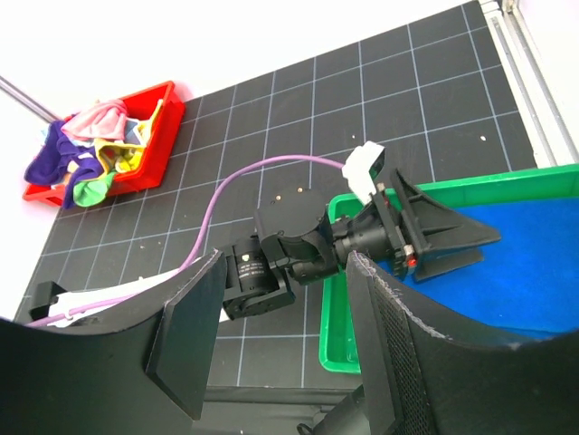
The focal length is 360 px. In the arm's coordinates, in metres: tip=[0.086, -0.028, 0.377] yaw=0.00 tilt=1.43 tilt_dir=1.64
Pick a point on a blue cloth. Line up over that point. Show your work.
Blue cloth: pixel (521, 290)
Going straight down, the gripper lands at: (414, 370)
Offset right in the picture ≈ 0.139 m
Offset up in the picture ≈ 0.079 m
Picture right, in the arm's axes = (cos(yaw), sin(yaw)) = (cos(0.00), sin(0.00)) = (1.000, 0.000)
Picture up, in the arm's axes = (-sin(yaw), cos(yaw)) = (0.000, 1.000)
Move = offset right × picture right + offset up × picture up = 0.139 × (1.000, 0.000) + 0.079 × (0.000, 1.000) = (0.139, 0.079) m
New position = tip + move = (0.086, -0.028) + (0.139, 0.079) = (0.225, 0.051) m
Length of the move = √(0.139² + 0.079²) = 0.160 m
Lined up already (within 0.02 m)? 0.160 ≥ 0.02, so no
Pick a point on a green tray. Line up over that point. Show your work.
Green tray: pixel (547, 183)
Going straight down, the gripper lands at: (414, 370)
Offset right in the picture ≈ 0.202 m
Offset up in the picture ≈ 0.200 m
Picture right, in the arm's axes = (cos(yaw), sin(yaw)) = (cos(0.00), sin(0.00)) = (1.000, 0.000)
Picture up, in the arm's axes = (-sin(yaw), cos(yaw)) = (0.000, 1.000)
Move = offset right × picture right + offset up × picture up = 0.202 × (1.000, 0.000) + 0.200 × (0.000, 1.000) = (0.202, 0.200) m
New position = tip + move = (0.086, -0.028) + (0.202, 0.200) = (0.288, 0.172) m
Length of the move = √(0.202² + 0.200²) = 0.284 m
Lined up already (within 0.02 m)? 0.284 ≥ 0.02, so no
